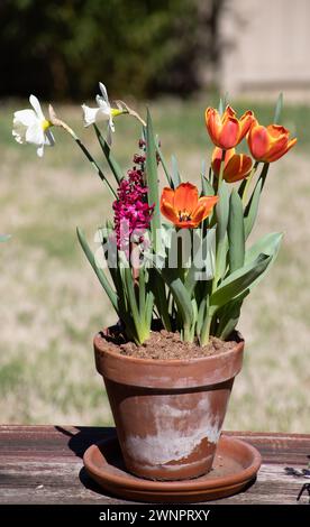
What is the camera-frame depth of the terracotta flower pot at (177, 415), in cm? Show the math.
Opposite edges: (94, 354), (243, 354)
Real size across the view: about 19.1 cm
Size in pixels = 243 - 94 = 149 px
Focal length: about 2490 px
Distance from the camera = focal length * real size / size in pixels = 2490 * 19.1 / 149 = 319.2 cm
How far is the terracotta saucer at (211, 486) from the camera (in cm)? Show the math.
Opposite edges: (85, 469), (261, 464)
Real size across the view: about 22.6 cm
Size in pixels = sqrt((261 - 85)^2 + (469 - 464)^2) = 176 px
Distance from the camera = focal length * real size / size in pixels = 2490 * 22.6 / 176 = 319.7 cm
